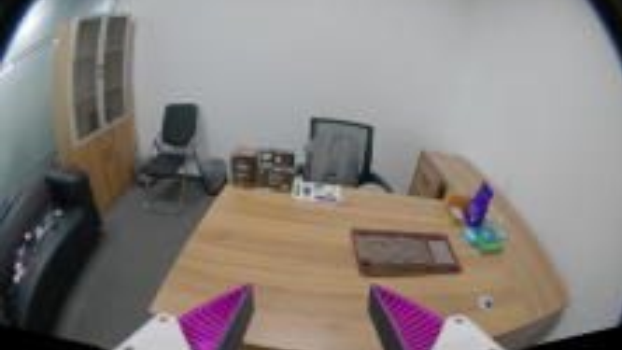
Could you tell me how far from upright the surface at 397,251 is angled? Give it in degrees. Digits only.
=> 89
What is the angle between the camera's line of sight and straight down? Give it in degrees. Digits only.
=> 63
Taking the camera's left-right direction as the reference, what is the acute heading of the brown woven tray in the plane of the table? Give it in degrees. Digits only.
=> 1
